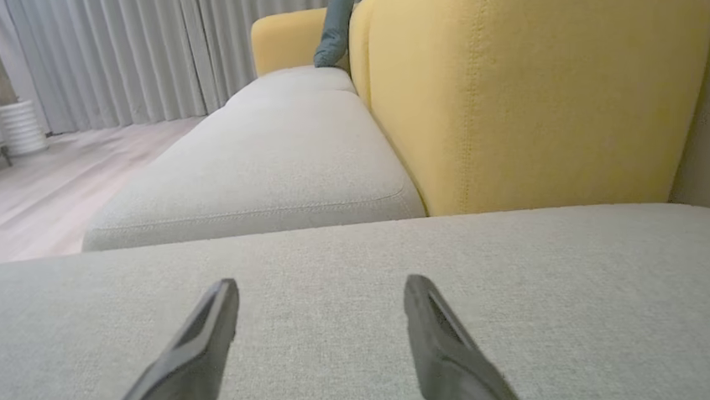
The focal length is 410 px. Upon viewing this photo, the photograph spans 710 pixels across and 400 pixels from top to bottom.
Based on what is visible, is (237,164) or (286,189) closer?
(286,189)

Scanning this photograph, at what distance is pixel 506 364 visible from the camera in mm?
236

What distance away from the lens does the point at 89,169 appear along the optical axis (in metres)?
2.34

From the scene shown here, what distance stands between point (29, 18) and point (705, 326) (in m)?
4.49

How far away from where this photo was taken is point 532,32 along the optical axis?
502 millimetres

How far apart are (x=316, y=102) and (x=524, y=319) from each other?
1092 mm

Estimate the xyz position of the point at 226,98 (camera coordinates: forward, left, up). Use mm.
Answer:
(3703, 1139, 886)

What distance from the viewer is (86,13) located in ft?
11.02

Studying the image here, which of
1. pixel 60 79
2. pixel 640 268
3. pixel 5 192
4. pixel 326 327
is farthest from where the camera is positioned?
pixel 60 79

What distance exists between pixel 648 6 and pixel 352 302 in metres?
0.47

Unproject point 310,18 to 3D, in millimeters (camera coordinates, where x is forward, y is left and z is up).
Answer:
(2668, 281, 1092)

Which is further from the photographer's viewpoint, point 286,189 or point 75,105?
point 75,105

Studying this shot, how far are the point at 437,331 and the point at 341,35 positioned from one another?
2.43 m

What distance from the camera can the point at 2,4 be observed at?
3243mm

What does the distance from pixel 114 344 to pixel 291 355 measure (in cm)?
13.1

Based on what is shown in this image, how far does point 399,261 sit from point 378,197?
29.5cm

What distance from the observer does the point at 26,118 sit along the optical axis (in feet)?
9.48

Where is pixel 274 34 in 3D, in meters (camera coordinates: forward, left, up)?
(2.699, 0.512, 1.021)

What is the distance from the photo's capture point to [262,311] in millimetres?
291

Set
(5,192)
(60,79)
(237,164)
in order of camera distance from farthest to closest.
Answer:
(60,79), (5,192), (237,164)

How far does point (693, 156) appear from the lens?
0.57 meters

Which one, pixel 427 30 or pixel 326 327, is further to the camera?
pixel 427 30

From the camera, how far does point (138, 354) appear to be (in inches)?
10.01
